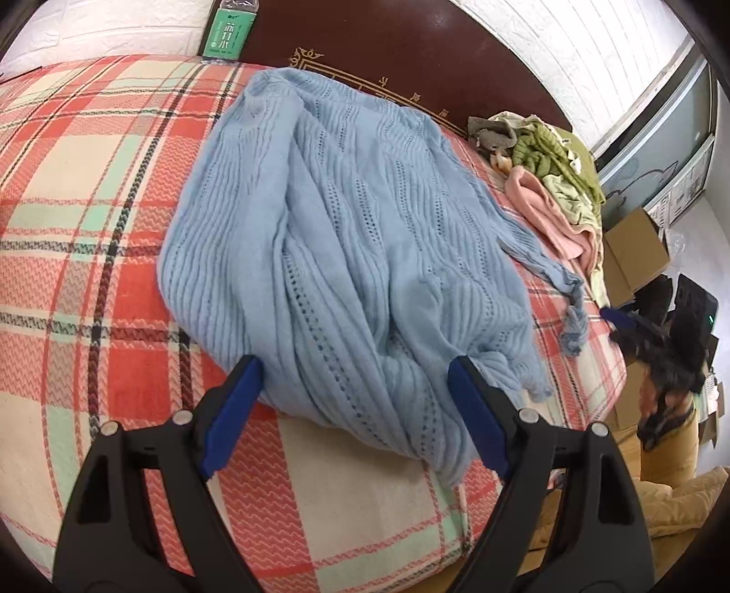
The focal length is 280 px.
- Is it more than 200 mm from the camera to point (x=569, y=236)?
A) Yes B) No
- A
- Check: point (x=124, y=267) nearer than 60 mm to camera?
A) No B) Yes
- A
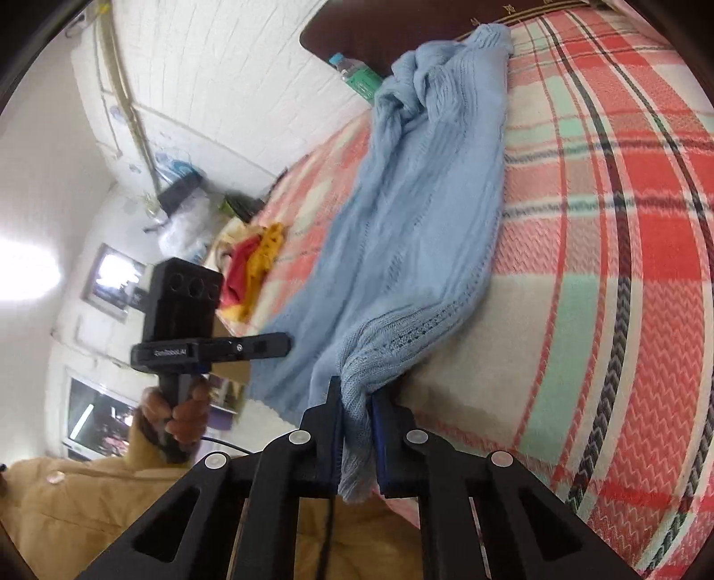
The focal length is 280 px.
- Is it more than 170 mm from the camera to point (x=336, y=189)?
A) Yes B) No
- A
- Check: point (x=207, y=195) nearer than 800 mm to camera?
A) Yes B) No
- B
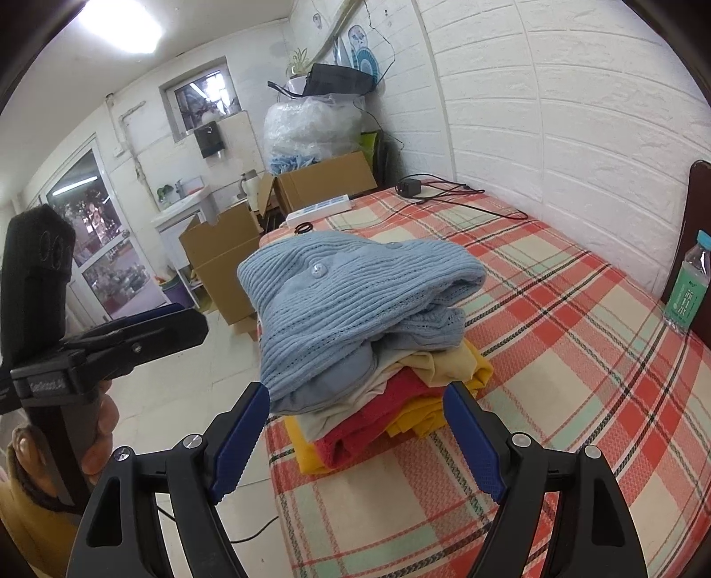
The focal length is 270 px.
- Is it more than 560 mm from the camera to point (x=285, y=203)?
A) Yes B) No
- A
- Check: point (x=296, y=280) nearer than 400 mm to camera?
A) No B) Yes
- B
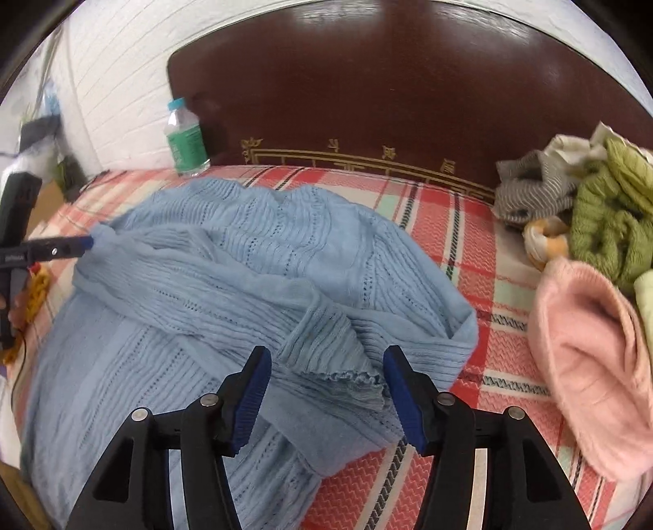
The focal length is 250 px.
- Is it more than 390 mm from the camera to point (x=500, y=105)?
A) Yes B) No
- B
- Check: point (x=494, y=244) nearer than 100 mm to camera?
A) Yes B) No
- B
